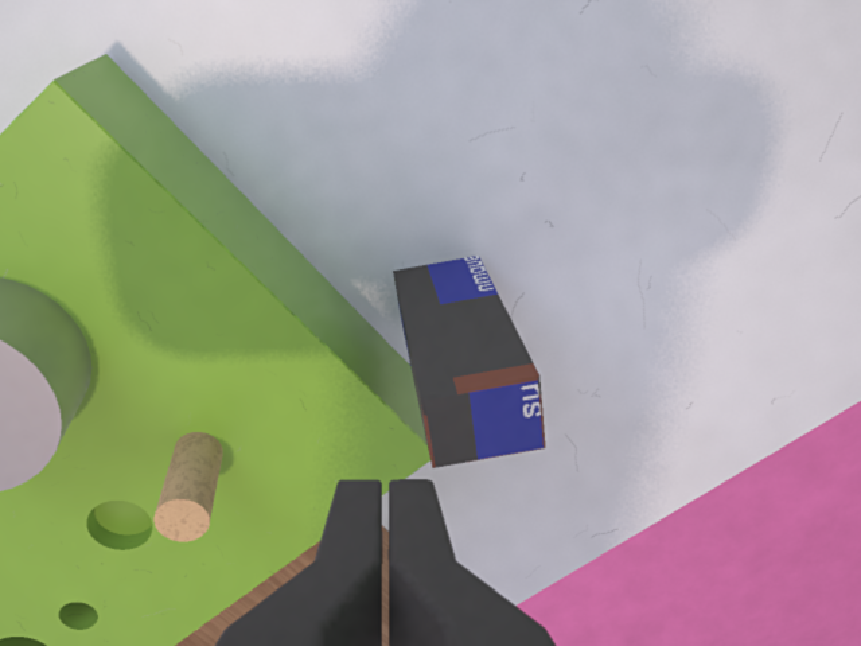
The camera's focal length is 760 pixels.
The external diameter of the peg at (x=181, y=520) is 1.5 cm.
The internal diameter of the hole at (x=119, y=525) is 2.0 cm.
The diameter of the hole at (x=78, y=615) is 1.3 cm.
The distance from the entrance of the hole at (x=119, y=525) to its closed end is 0.7 cm.
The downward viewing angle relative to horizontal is 63 degrees.
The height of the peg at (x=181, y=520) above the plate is 3.1 cm.
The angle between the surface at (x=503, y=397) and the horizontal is 0 degrees.
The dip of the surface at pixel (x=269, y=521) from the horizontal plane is 0 degrees.
